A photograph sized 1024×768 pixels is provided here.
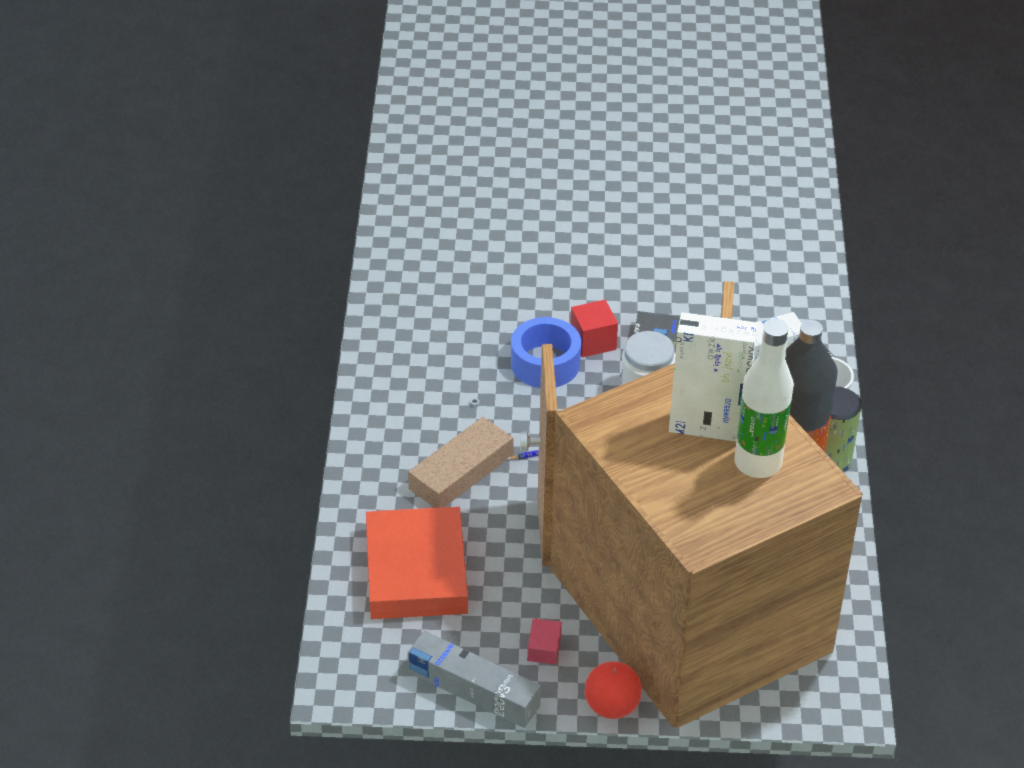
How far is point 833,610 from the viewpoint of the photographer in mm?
2849

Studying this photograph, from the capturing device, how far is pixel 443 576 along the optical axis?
2957 mm

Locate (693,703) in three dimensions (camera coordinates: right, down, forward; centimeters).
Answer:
(23.4, 41.2, 281.2)

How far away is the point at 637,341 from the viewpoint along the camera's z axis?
3192mm

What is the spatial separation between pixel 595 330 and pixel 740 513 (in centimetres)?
66.8

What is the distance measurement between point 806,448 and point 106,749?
1452 mm

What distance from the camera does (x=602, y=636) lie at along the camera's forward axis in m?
2.936

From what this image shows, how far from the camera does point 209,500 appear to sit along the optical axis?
4.011 m

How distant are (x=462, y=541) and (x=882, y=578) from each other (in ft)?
3.810

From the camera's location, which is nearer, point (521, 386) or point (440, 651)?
point (440, 651)

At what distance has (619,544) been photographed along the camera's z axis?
2.769m

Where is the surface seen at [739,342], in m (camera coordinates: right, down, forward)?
(0.276, -0.050, 2.643)

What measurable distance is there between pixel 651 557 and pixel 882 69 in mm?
2535

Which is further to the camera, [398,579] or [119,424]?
[119,424]

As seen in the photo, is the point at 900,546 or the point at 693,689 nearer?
the point at 693,689

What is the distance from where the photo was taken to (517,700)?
2804 mm

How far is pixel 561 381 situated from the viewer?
3.265 metres
